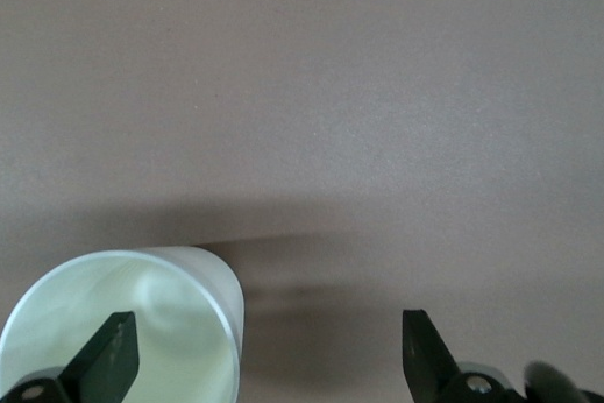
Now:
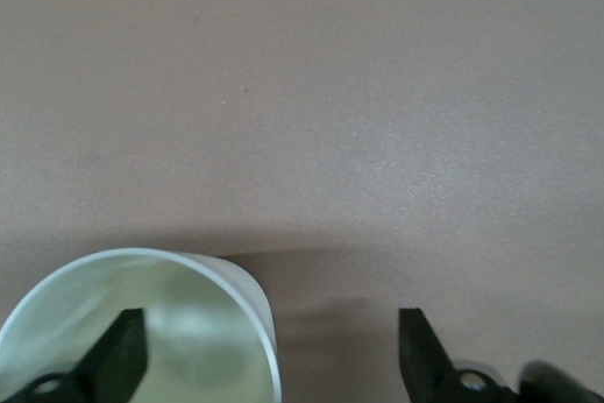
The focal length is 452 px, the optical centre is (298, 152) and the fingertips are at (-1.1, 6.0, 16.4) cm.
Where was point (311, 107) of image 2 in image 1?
[275, 110]
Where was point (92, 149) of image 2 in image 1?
[78, 151]
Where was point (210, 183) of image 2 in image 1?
[185, 180]
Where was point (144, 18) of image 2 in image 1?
[120, 28]
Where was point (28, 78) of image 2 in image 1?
[15, 87]
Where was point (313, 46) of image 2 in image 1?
[277, 52]
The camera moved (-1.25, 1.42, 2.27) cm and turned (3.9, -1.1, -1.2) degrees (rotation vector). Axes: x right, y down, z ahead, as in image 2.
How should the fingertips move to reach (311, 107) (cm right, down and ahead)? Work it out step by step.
Match in image 1: (275, 110)
Lens distortion: small
With the camera's turn undone = (275, 110) rotated by (-3.9, 1.1, 1.2) degrees = (284, 141)
Shift in y = 141 - 107 = 34 px
Pixels from centre = 141 - 152 = -11 px
Depth = (focal length * move down - pixels from centre * move ahead) / shift = (452 * 1.42 - (-11) * 2.27) / 34 = (641.84 - (-24.97)) / 34 = 666.81 / 34 = 19.6 cm
Right of the camera = (x - centre x) * depth / focal length = (311 - 298) * 19.6 / 452 = 0.6 cm
Down from the camera = (y - centre y) * depth / focal length = (107 - 152) * 19.6 / 452 = -2.0 cm
From the fingertips = (right, down, depth) - fingertips = (0.6, -2.0, 19.6) - (-1.1, 6.0, 16.4) = (1.7, -8.0, 3.2) cm
Between the fingers? no
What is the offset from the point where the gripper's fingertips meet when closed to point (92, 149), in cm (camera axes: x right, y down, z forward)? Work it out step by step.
Match in image 1: (78, 151)
Lens distortion: small
With the camera's turn undone = (78, 151) rotated by (-3.9, 1.1, 1.2) degrees = (88, 177)
Shift in y = 177 - 149 = 28 px
Pixels from centre = 177 - 152 = 25 px
Depth = (focal length * move down - pixels from centre * move ahead) / shift = (452 * 1.42 - 25 * 2.27) / 28 = (641.84 - 56.75) / 28 = 585.09 / 28 = 20.9 cm
Right of the camera = (x - centre x) * depth / focal length = (92 - 298) * 20.9 / 452 = -9.5 cm
Down from the camera = (y - centre y) * depth / focal length = (149 - 152) * 20.9 / 452 = -0.1 cm
From the fingertips = (right, down, depth) - fingertips = (-9.5, -0.1, 20.9) - (-1.1, 6.0, 16.4) = (-8.4, -6.1, 4.5) cm
Between the fingers? no
